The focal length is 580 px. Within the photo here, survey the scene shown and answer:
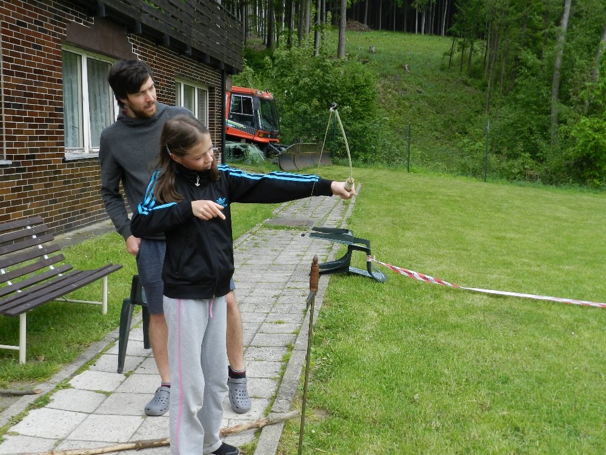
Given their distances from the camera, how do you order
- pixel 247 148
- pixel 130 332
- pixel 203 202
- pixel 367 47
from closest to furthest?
pixel 203 202 → pixel 130 332 → pixel 247 148 → pixel 367 47

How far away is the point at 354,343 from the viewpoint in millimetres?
4828

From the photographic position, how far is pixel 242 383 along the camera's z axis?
3.63m

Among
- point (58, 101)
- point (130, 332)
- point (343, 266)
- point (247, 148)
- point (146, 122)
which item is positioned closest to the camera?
point (146, 122)

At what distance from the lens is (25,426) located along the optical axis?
3367 mm

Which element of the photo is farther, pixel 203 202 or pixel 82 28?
pixel 82 28

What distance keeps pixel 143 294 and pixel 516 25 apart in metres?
46.9

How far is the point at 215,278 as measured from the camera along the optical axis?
2.74m

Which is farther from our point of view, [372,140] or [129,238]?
[372,140]

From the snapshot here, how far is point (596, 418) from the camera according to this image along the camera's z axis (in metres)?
3.69

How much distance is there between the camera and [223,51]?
54.7 feet

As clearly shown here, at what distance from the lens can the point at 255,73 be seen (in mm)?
36219

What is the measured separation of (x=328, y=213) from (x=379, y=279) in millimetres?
5675

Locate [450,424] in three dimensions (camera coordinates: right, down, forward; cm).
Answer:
(89, 119, 354)

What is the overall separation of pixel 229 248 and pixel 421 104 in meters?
44.8

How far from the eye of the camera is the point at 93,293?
5.86 meters

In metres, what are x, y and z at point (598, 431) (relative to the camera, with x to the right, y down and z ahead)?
(1.78, 1.23, 3.53)

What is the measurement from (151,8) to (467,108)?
38.0 metres

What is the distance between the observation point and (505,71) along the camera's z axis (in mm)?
46875

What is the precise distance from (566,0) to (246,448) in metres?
33.6

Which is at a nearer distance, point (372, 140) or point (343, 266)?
point (343, 266)

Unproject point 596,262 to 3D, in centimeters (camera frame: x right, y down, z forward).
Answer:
(460, 56, 916)

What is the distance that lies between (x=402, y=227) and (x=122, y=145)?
8387 mm
